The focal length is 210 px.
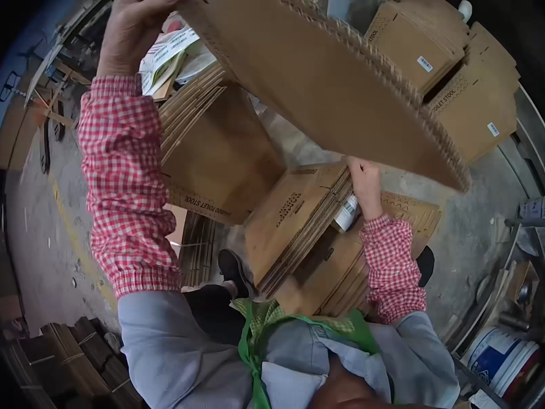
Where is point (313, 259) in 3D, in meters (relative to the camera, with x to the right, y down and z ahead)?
(0.104, 0.143, 0.520)

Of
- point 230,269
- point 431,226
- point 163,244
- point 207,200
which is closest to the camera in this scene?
point 163,244

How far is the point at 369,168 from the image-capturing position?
0.364m

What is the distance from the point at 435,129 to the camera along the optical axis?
3.47 inches

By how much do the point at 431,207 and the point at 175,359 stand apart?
58.1 centimetres

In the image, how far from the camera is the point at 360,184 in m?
0.361

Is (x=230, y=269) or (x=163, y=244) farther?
(x=230, y=269)

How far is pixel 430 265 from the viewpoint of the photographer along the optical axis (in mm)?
399

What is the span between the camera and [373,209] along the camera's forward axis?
0.359 meters

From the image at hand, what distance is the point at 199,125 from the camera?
43.8cm

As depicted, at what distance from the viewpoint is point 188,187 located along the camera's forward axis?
1.754ft

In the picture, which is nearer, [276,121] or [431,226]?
[431,226]

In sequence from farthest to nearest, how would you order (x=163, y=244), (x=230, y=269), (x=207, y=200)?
(x=230, y=269) > (x=207, y=200) > (x=163, y=244)

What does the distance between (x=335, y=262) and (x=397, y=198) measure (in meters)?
0.260

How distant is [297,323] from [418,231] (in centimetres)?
34.8

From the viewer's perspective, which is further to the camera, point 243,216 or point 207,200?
point 243,216

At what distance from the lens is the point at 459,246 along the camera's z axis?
735 millimetres

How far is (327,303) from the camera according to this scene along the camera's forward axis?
0.420m

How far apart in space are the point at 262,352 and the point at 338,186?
1.039 ft

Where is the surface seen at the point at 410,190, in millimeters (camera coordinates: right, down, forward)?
(624, -69, 803)

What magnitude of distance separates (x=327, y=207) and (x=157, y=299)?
324 mm

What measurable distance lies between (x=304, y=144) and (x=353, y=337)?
0.803 metres

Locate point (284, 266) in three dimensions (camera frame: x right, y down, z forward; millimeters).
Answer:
(23, 120, 392)
